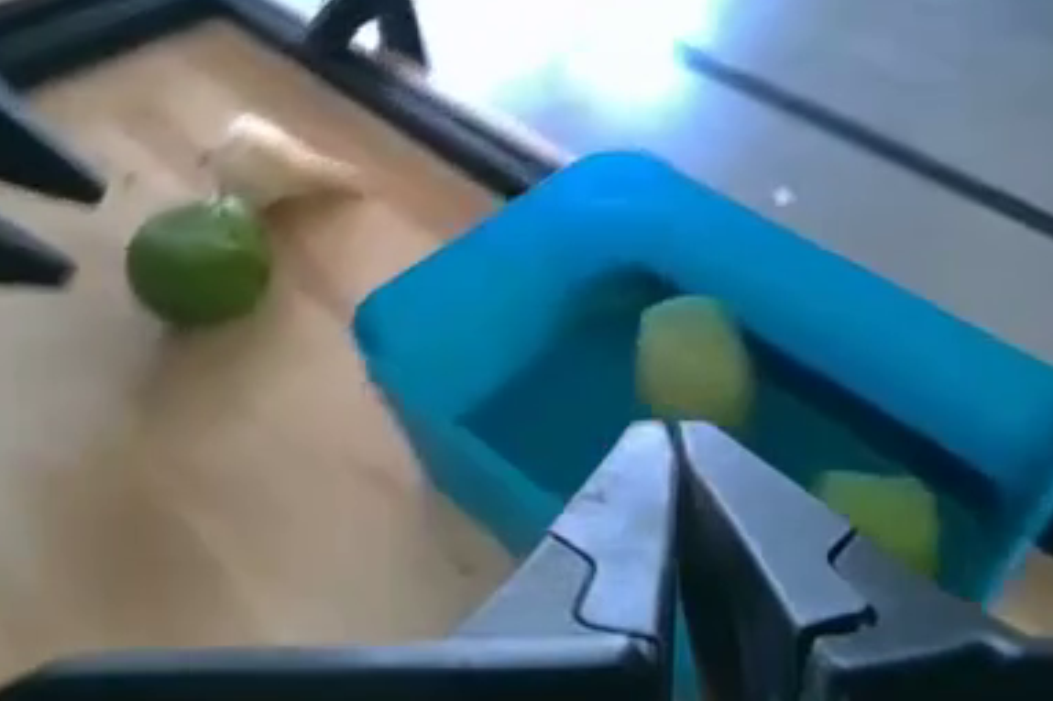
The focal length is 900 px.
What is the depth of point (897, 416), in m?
0.292
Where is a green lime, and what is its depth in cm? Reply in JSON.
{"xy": [196, 248], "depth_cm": 33.3}
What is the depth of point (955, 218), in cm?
169.4
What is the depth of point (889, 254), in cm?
162.4
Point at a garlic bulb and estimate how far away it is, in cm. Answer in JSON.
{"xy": [265, 163], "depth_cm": 38.1}
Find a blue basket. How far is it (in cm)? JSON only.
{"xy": [496, 331], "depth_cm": 31.4}
